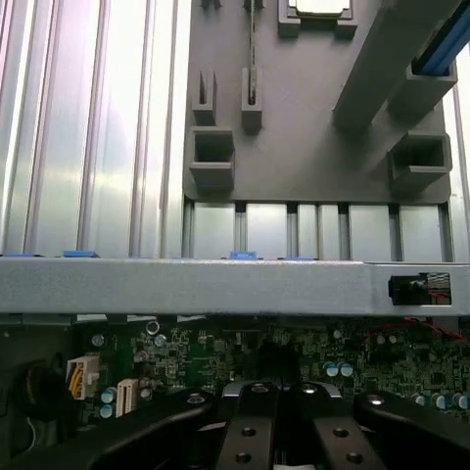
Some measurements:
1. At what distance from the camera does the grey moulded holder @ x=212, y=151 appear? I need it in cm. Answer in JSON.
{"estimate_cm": 28.1}
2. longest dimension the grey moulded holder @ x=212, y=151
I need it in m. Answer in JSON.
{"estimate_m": 0.049}
